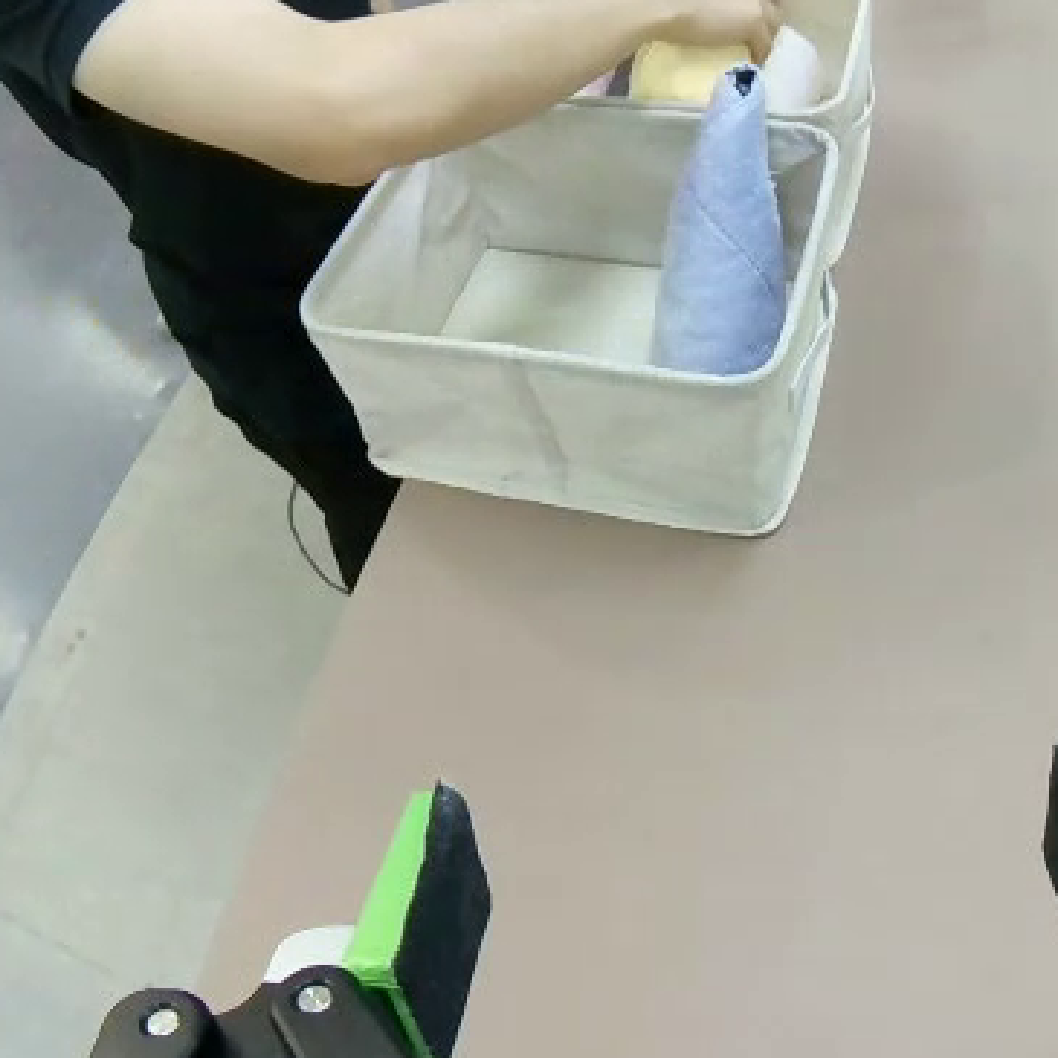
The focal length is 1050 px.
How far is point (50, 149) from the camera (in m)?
2.585
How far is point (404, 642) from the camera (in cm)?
60.6
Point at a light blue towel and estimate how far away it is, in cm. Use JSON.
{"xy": [723, 256], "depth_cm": 58.6}
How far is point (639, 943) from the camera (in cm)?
50.0
